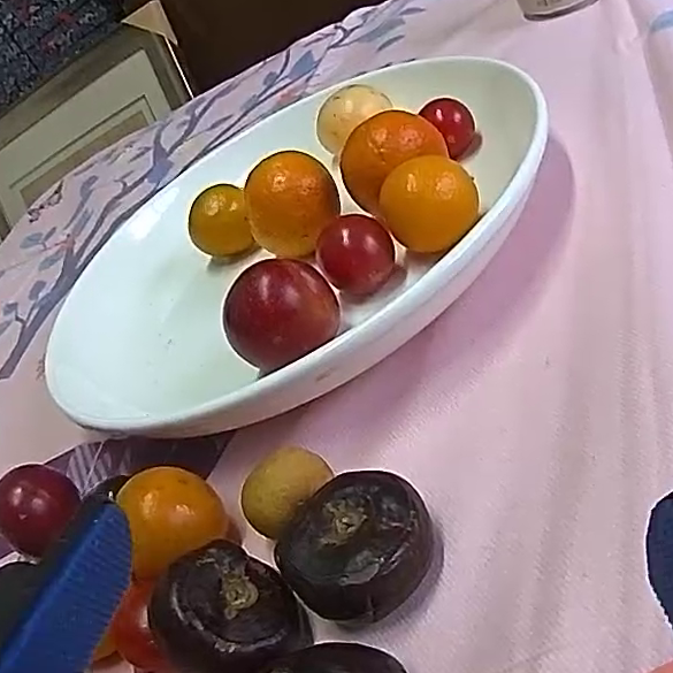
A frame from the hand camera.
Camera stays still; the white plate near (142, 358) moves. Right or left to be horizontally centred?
right

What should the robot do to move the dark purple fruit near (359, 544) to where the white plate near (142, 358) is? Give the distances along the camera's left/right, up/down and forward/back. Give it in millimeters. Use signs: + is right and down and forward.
(-110, -36, 150)

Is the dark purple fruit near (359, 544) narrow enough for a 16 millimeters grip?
no

